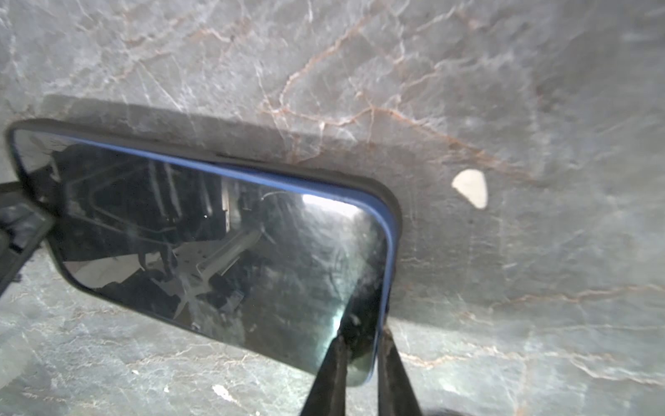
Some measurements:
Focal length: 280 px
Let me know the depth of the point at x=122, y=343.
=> The depth is 170 millimetres.
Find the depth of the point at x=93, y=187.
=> 115 millimetres or so.
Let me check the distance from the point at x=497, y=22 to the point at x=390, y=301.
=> My estimate is 88 millimetres.
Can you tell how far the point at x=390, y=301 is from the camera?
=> 105 millimetres or so.
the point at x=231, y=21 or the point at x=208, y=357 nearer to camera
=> The point at x=231, y=21.
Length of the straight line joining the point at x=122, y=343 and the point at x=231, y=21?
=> Roughly 168 millimetres in a straight line.
